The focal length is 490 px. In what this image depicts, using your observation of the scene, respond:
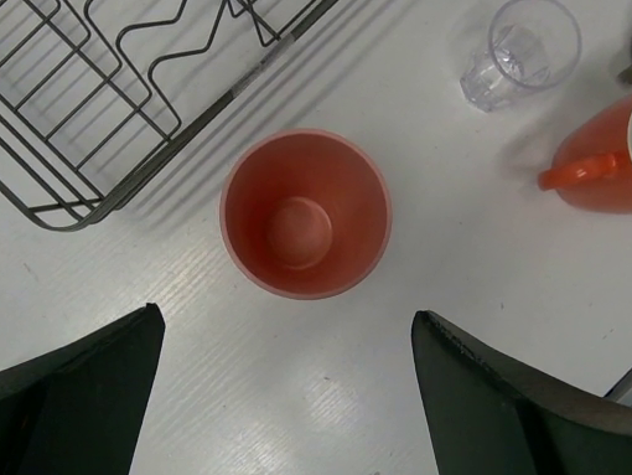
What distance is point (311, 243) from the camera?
0.371 meters

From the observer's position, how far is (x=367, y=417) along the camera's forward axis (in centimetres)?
36.6

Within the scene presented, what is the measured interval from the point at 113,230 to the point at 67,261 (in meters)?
0.041

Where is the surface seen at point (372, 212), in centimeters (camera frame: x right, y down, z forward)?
(3.1, -1.4, 27.4)

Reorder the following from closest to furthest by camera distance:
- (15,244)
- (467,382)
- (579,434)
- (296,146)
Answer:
1. (579,434)
2. (467,382)
3. (296,146)
4. (15,244)

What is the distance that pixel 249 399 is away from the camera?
360 mm

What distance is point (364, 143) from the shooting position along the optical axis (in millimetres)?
382

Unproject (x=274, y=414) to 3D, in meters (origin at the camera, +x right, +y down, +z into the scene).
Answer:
(-0.031, 0.134, 0.361)

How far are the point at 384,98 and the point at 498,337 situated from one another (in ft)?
0.682

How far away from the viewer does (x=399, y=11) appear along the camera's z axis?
392mm

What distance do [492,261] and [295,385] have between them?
0.182 metres

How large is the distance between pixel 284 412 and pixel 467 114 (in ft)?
0.895

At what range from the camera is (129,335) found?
12.3cm

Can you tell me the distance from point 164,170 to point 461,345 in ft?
1.002

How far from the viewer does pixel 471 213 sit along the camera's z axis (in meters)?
0.385

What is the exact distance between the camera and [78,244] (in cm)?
35.7

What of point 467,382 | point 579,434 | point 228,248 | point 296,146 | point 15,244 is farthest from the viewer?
point 15,244

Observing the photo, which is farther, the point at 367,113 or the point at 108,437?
the point at 367,113

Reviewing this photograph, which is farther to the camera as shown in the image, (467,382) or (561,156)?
(561,156)

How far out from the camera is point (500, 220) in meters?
0.387

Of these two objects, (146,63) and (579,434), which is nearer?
(579,434)

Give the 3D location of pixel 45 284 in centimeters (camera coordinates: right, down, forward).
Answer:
(-20.2, 3.5, 35.3)

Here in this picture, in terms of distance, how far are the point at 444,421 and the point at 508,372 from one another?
30 millimetres
